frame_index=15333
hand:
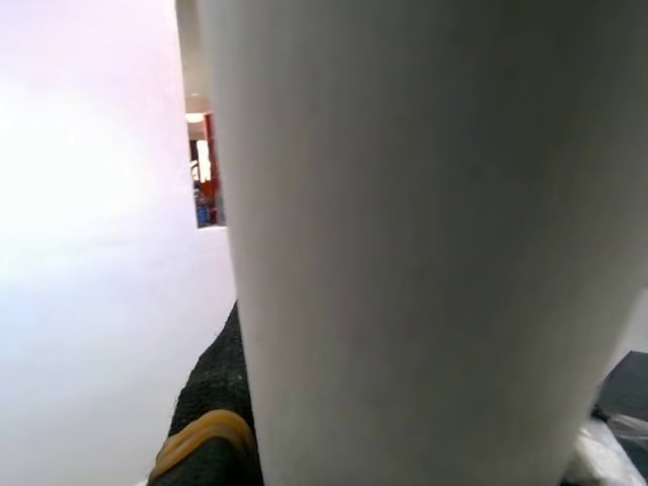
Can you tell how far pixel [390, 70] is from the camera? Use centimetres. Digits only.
5.0
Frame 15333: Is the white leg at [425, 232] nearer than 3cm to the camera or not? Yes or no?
No
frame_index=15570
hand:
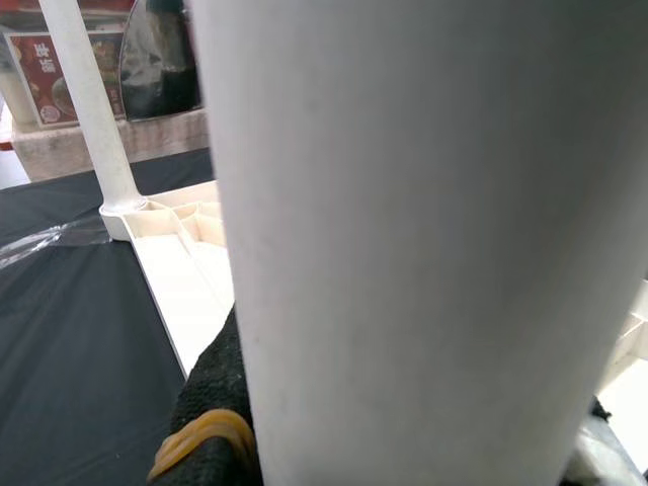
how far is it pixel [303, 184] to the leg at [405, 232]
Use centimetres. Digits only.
1.5
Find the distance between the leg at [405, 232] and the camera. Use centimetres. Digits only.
5.2
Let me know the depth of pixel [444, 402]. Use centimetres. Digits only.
6.5
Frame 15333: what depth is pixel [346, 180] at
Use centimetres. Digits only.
5.3
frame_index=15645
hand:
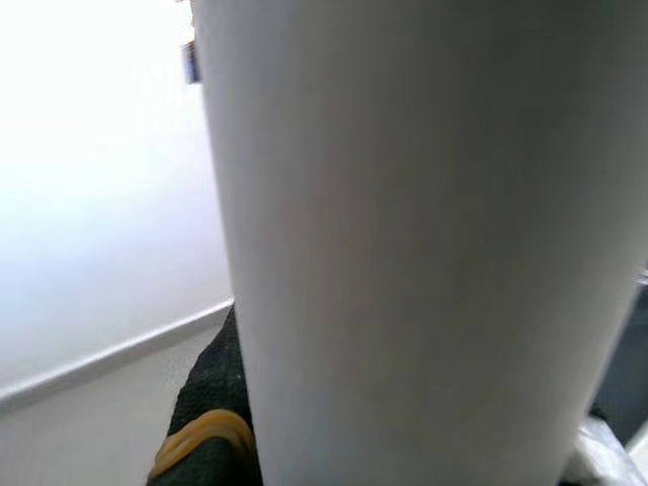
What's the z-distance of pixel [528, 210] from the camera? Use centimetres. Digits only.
5.1
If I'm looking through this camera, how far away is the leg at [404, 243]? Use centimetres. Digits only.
5.2
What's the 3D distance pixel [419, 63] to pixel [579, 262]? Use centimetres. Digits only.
3.6
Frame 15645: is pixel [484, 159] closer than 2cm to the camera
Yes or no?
No
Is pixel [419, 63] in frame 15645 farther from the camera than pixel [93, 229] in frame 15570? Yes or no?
No
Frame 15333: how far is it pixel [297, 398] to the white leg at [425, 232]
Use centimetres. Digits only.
3.1
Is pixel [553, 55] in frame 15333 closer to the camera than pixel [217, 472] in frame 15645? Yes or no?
Yes
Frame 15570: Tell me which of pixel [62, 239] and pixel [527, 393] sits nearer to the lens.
pixel [527, 393]
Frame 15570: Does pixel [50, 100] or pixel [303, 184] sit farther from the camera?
pixel [50, 100]
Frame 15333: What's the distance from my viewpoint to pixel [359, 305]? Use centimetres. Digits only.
5.4
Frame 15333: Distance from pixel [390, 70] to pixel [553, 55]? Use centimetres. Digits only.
1.8
